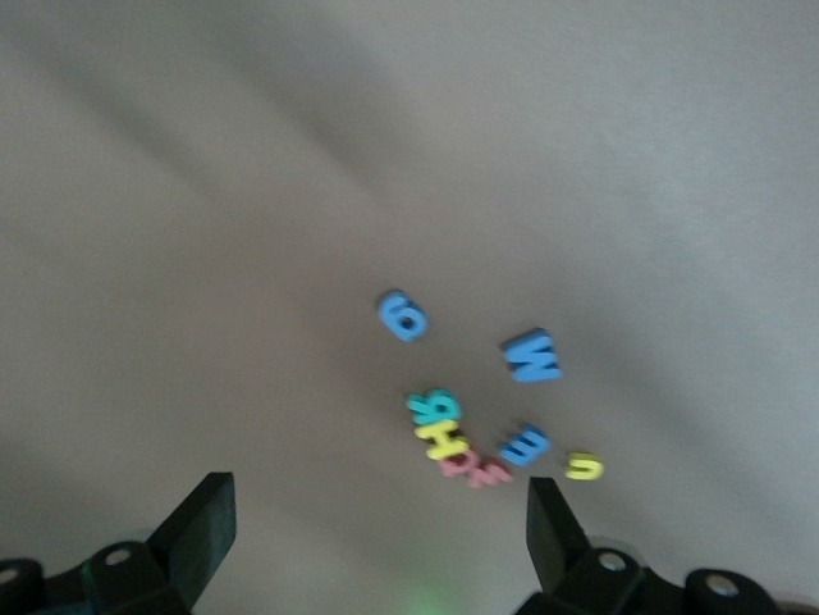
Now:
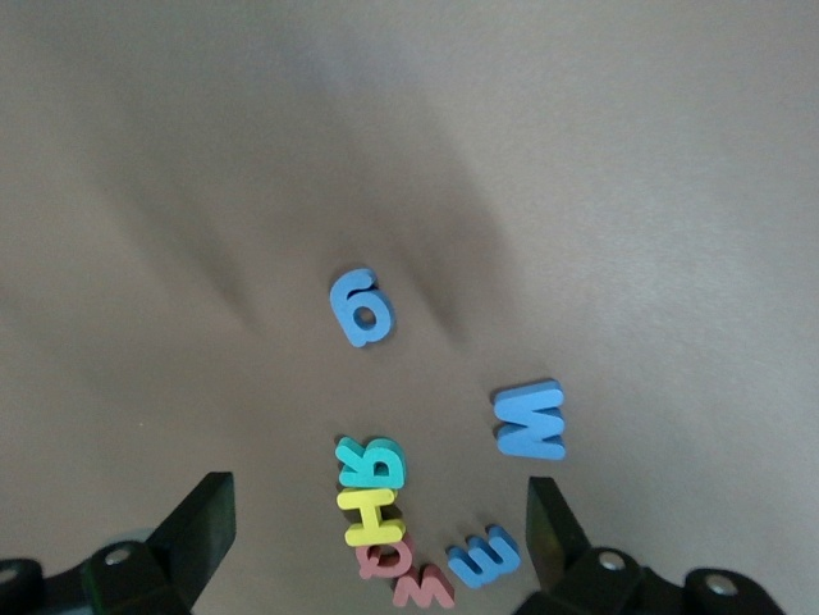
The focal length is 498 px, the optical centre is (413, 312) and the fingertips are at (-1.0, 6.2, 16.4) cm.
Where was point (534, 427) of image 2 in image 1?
[536, 362]
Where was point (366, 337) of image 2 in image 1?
[410, 334]
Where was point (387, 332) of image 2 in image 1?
[424, 329]
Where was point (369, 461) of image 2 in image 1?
[431, 405]
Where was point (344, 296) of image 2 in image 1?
[389, 312]
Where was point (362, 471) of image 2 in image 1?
[428, 413]
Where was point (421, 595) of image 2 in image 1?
[487, 477]
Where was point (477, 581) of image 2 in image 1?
[523, 460]
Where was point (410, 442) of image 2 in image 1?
[455, 387]
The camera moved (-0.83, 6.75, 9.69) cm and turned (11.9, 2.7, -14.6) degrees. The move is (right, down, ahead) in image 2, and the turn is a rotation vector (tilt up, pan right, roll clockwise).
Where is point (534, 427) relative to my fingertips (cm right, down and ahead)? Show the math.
Same point in image 1: (536, 362)
Lens distortion: small
Without the rotation = (536, 362) rotated by (-11.9, -2.7, 14.6) degrees = (486, 496)
Parallax in y = 496 - 427 = 69 px
Pixels from centre = 496 - 312 = 184 px
Depth = (focal length * move down - pixels from centre * move ahead) / parallax = (498 * 6.75 - 184 * 9.69) / 69 = (3361.5 - 1782.96) / 69 = 1578.54 / 69 = 22.9 cm
Right of the camera = (x - centre x) * depth / focal length = (534 - 413) * 22.9 / 498 = 5.6 cm
Down from the camera = (y - centre y) * depth / focal length = (427 - 312) * 22.9 / 498 = 5.3 cm
From the fingertips = (right, down, depth) - fingertips = (5.6, 5.3, 22.9) - (-1.0, 6.2, 16.4) = (6.6, -0.9, 6.5) cm
Between the fingers? no
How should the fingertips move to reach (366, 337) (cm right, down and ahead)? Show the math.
Same point in image 1: (410, 334)
Lens distortion: small
Without the rotation = (410, 334) rotated by (-11.9, -2.7, 14.6) degrees = (367, 435)
Parallax in y = 435 - 337 = 98 px
Pixels from centre = 435 - 312 = 123 px
Depth = (focal length * move down - pixels from centre * move ahead) / parallax = (498 * 6.75 - 123 * 9.69) / 98 = (3361.5 - 1191.87) / 98 = 2169.63 / 98 = 22.1 cm
Right of the camera = (x - centre x) * depth / focal length = (366 - 413) * 22.1 / 498 = -2.1 cm
Down from the camera = (y - centre y) * depth / focal length = (337 - 312) * 22.1 / 498 = 1.1 cm
From the fingertips = (right, down, depth) - fingertips = (-2.1, 1.1, 22.1) - (-1.0, 6.2, 16.4) = (-1.1, -5.1, 5.7) cm
Between the fingers? no
